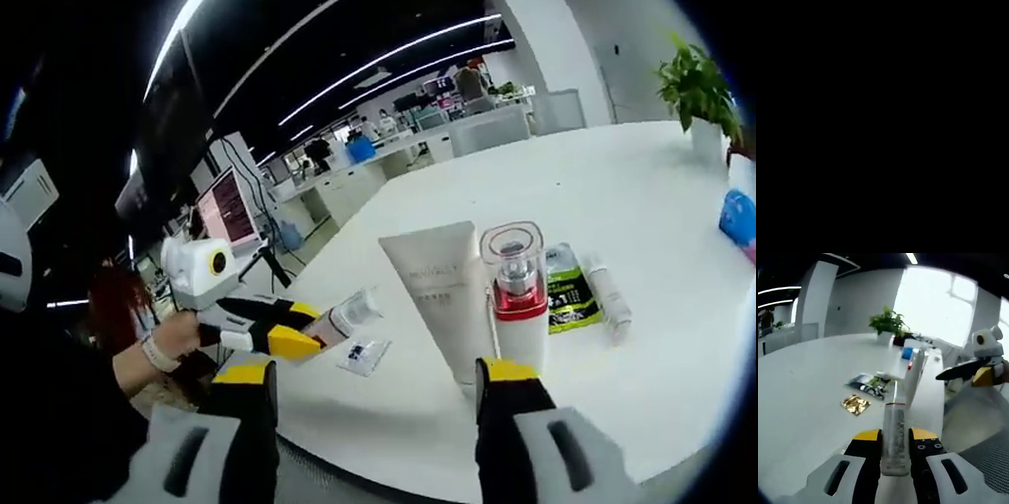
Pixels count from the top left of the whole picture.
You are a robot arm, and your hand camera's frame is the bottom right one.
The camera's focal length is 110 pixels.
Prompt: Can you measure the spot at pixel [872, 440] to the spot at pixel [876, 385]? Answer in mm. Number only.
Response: 302

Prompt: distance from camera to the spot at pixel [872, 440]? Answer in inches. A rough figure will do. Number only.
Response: 3

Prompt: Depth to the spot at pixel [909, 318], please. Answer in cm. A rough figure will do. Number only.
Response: 211

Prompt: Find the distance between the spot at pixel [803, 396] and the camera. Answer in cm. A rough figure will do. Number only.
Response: 27

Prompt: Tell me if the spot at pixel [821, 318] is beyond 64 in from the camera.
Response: yes

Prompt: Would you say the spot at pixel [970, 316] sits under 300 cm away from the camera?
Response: yes

